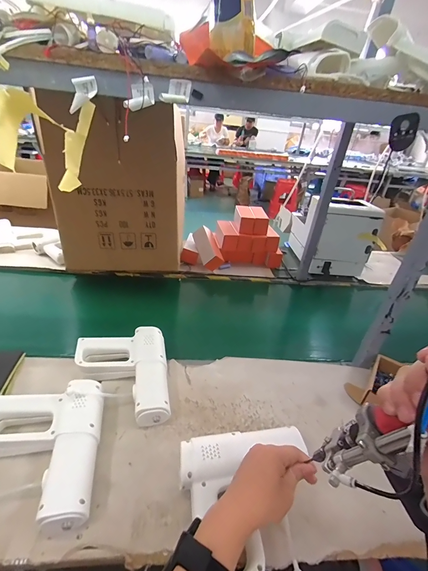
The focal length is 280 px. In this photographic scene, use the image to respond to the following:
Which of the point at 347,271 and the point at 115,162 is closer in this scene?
the point at 115,162

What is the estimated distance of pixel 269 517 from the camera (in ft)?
0.988

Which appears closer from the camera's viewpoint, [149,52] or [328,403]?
[149,52]

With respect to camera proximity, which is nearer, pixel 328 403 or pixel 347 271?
pixel 328 403

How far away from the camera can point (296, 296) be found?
122.1 cm

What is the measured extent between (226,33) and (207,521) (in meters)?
0.596

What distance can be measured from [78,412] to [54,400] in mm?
60

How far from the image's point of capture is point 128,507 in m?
0.417

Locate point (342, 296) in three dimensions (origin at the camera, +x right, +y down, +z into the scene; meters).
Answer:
(0.547, 0.045, 1.175)

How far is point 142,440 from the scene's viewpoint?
1.653ft

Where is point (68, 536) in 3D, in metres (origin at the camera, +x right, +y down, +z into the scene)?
(-0.203, 0.350, 0.386)

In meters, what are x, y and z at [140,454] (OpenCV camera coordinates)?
(-0.127, 0.295, 0.482)

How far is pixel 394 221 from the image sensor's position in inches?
70.46

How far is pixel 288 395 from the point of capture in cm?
61.6

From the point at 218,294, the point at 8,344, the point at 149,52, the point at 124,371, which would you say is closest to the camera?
the point at 149,52

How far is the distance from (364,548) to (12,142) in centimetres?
75.7

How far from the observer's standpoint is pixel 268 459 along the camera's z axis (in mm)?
336

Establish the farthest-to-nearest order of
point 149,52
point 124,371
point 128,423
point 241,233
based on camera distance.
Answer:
point 241,233 > point 124,371 > point 128,423 > point 149,52

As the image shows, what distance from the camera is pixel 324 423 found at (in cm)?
56.9

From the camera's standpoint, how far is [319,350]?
1.355m

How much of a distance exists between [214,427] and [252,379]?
0.143m

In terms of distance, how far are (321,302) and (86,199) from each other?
99.7 centimetres

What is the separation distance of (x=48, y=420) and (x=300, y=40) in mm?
786
